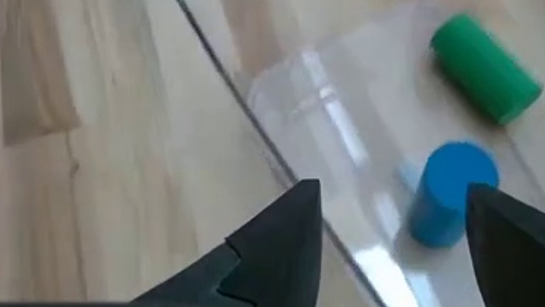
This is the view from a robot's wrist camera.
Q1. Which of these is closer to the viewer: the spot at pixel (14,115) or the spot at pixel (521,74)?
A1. The spot at pixel (521,74).

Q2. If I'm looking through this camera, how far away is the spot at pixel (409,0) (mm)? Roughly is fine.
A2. ~305mm.

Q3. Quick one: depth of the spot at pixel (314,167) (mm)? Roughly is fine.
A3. ~264mm.

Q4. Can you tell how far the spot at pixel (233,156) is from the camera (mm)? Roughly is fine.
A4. ~272mm.

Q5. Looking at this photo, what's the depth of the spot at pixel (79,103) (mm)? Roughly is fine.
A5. ~296mm.

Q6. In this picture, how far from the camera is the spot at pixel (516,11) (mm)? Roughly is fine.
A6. ~293mm.

